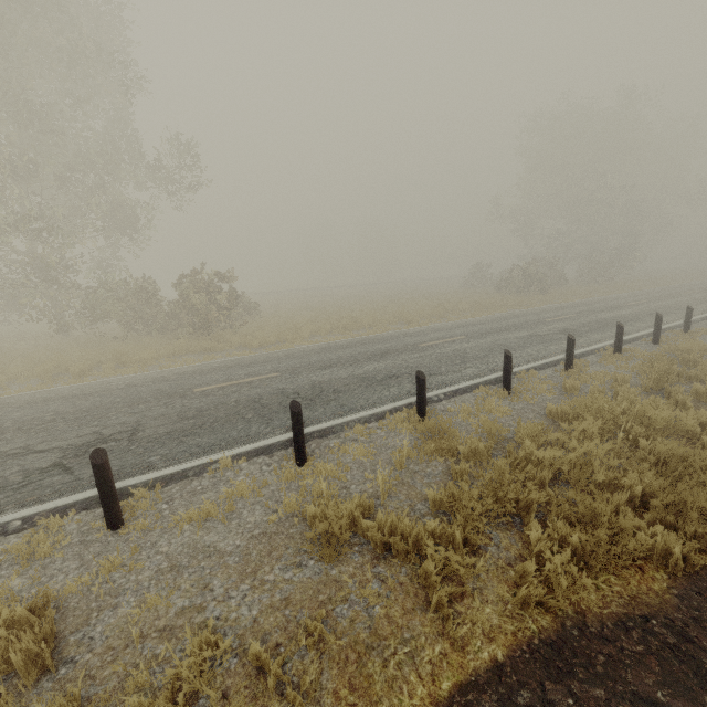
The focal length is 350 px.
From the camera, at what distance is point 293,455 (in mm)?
5727

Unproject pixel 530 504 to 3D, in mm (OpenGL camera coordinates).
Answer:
(2136, -1816, -4258)

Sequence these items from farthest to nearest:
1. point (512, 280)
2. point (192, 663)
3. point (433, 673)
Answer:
point (512, 280)
point (433, 673)
point (192, 663)

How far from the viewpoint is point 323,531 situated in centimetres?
373

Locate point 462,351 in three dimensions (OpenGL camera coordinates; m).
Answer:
(3.50, 0.05, -11.37)

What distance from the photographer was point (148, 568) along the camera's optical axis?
3865mm

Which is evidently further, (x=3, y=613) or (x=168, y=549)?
(x=168, y=549)

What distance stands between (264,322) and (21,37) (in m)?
14.0

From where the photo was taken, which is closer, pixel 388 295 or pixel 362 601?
pixel 362 601

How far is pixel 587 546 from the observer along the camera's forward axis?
3660mm

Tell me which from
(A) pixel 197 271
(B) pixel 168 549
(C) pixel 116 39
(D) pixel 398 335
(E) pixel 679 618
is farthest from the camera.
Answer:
(C) pixel 116 39

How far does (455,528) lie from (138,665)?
3.06 m

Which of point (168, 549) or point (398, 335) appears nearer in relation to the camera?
point (168, 549)

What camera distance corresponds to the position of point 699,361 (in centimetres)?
918

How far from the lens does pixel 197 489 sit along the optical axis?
522cm

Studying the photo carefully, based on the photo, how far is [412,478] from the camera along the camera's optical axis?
205 inches

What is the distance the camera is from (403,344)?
12.9m

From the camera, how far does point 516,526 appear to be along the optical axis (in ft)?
13.9

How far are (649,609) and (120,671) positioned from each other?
15.3ft

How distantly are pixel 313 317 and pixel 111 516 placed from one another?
18528 mm
